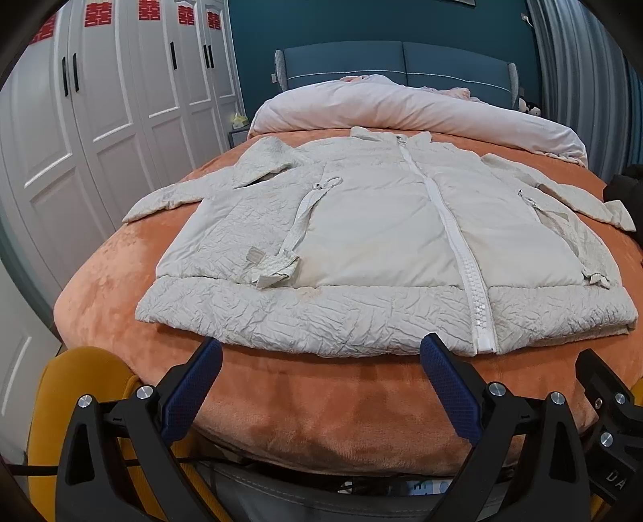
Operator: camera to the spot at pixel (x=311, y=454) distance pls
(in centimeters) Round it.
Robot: 12 centimeters.
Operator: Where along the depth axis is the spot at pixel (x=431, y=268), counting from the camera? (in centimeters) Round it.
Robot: It's roughly 15 centimeters from the lens.
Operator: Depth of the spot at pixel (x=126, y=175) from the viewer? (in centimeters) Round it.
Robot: Somewhere near 89 centimeters.
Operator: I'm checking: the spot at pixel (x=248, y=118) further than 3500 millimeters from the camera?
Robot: No
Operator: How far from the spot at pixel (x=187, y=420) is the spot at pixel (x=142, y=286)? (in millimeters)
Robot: I get 250 millimeters.
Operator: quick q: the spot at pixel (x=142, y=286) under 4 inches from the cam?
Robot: No
